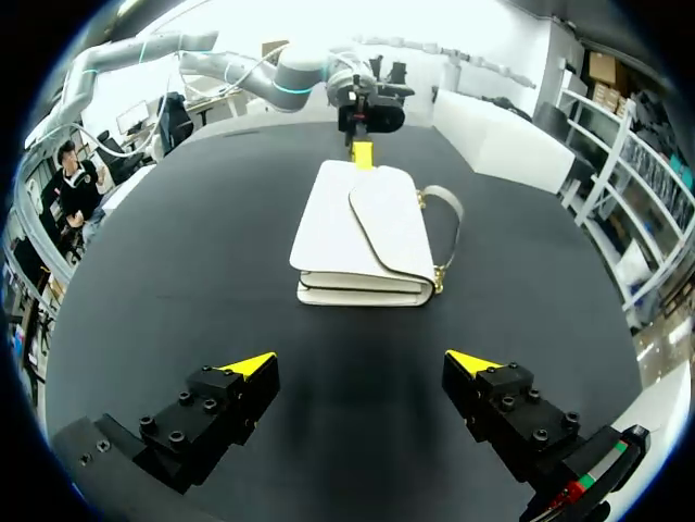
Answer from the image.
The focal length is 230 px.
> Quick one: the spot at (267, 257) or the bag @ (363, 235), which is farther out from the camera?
spot at (267, 257)
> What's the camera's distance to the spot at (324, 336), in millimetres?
212
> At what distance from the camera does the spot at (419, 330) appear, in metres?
0.221
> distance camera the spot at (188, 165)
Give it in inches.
18.0
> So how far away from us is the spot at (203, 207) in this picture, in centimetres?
33.2
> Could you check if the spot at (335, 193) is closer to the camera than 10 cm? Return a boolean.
False
